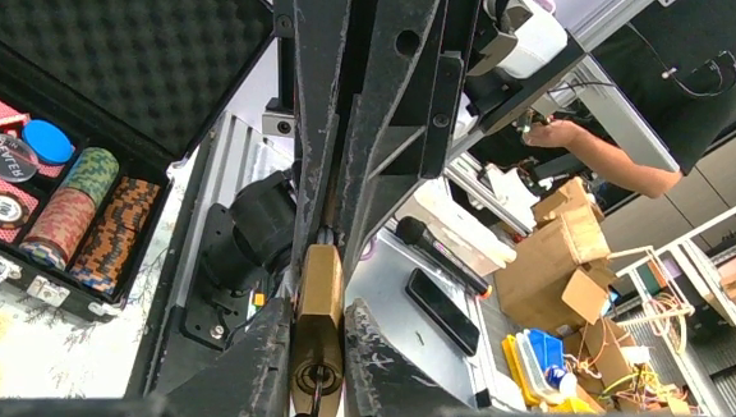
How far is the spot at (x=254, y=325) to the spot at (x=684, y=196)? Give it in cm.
approx. 490.8 cm
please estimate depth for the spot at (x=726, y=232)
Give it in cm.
approx. 420.2 cm
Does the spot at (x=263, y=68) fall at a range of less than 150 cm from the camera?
yep
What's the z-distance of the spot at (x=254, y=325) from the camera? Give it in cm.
approx. 11.5 cm
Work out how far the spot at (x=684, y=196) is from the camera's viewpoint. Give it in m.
approx. 4.382 m
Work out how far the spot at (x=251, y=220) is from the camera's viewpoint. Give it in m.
approx. 0.529 m
